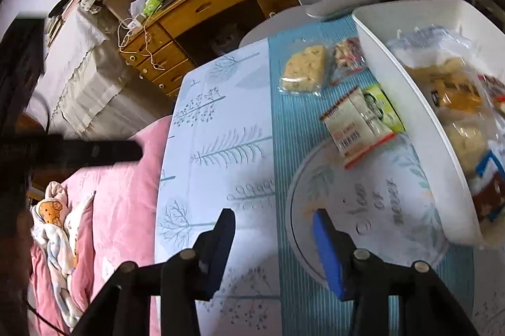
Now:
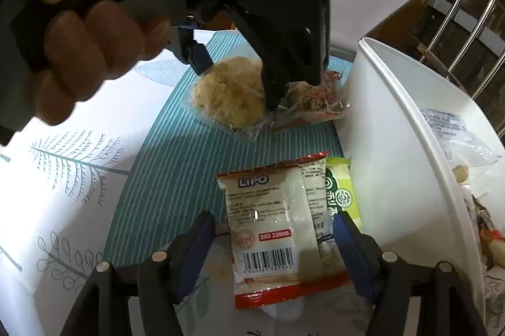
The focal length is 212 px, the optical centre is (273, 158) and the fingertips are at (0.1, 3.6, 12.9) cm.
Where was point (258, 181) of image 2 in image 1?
[335, 111]
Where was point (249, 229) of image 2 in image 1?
[339, 131]
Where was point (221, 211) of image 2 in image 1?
[325, 132]
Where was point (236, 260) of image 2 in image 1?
[339, 147]
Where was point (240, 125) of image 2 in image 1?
[317, 88]
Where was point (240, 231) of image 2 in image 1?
[336, 133]
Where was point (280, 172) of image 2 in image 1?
[342, 104]
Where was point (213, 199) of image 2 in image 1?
[319, 128]
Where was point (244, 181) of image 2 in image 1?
[330, 114]
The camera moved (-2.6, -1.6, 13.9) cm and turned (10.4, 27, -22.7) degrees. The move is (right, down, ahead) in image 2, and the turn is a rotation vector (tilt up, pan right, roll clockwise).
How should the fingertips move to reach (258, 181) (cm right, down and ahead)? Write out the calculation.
Same point in image 1: (335, 111)
Lens distortion: too large to triangulate
Depth by eye ≈ 12.5 cm
Right of the camera = (x - centre x) × depth / focal length = (258 - 273) × 12.5 / 212 = -0.9 cm
Down from the camera = (y - centre y) × depth / focal length = (181 - 158) × 12.5 / 212 = 1.4 cm
Offset = (right, down, depth) - fingertips = (-0.9, 1.4, 12.5) - (0.1, 3.6, 12.9) = (-1.0, -2.2, -0.4) cm
Between the fingers? no
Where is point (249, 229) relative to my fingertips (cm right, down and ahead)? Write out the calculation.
Same point in image 1: (339, 131)
Lens distortion: too large to triangulate
Depth by eye ≈ 11.5 cm
Right of the camera ≈ -1.4 cm
Down from the camera ≈ 4.0 cm
Offset = (right, down, depth) - fingertips = (-1.4, 4.0, 11.5) - (0.1, 3.6, 12.9) = (-1.5, 0.4, -1.4) cm
Between the fingers? yes
